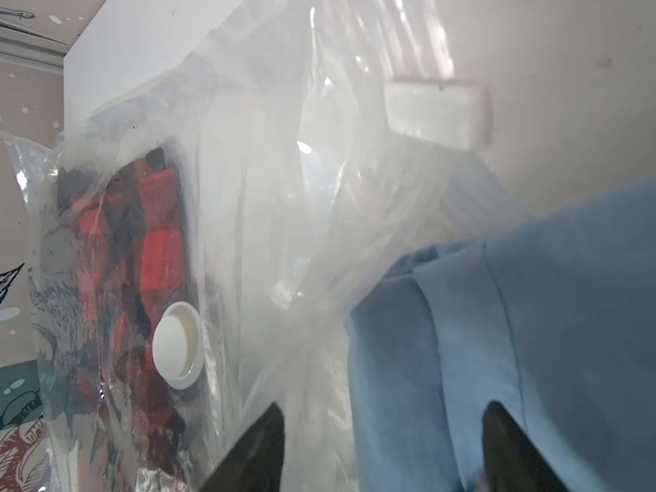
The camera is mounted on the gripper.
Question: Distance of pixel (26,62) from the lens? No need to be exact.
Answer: 0.63 meters

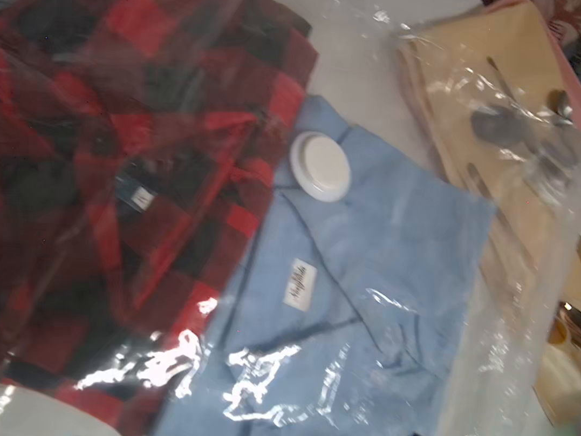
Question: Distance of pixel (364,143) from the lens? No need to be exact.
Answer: 0.31 meters

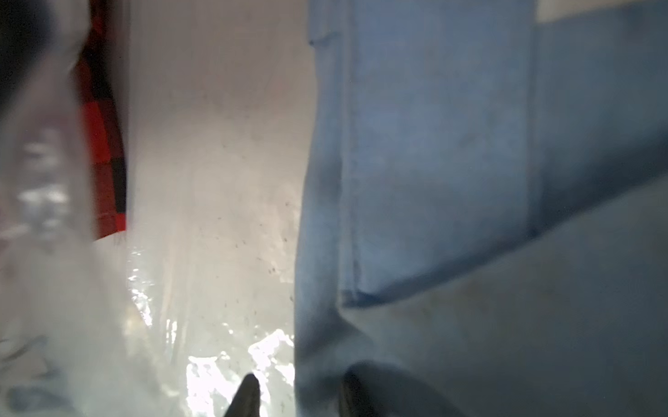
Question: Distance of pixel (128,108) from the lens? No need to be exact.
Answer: 0.19 meters

